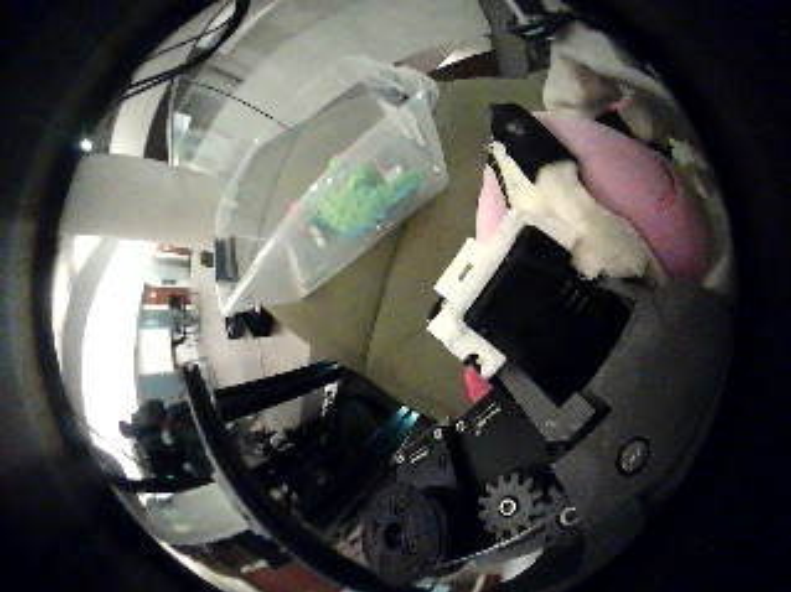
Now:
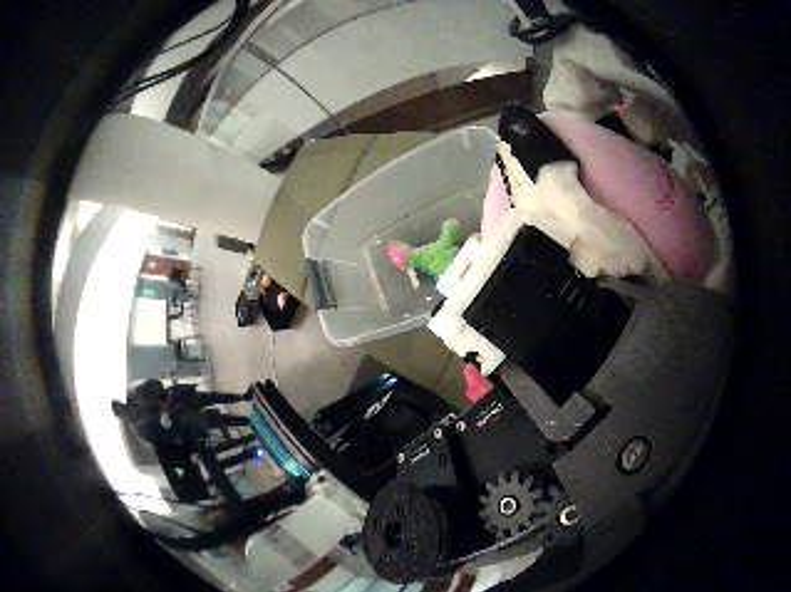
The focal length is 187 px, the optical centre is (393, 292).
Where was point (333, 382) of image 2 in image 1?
hidden
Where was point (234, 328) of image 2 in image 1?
[226, 343]
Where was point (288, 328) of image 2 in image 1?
[269, 335]
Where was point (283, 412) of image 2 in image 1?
[197, 393]
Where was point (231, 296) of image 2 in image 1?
[223, 312]
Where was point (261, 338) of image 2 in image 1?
[250, 348]
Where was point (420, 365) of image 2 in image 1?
[341, 343]
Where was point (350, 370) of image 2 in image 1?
hidden
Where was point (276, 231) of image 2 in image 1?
hidden
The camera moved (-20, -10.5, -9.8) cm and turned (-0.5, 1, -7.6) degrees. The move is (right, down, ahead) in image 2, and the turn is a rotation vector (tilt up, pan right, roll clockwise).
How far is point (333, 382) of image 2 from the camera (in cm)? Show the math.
In image 1: hidden, so can't triangulate
Depth: about 122.7 cm
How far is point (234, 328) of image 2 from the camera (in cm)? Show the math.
In image 1: (226, 343)
Lens distortion: too large to triangulate
Depth: about 205.1 cm
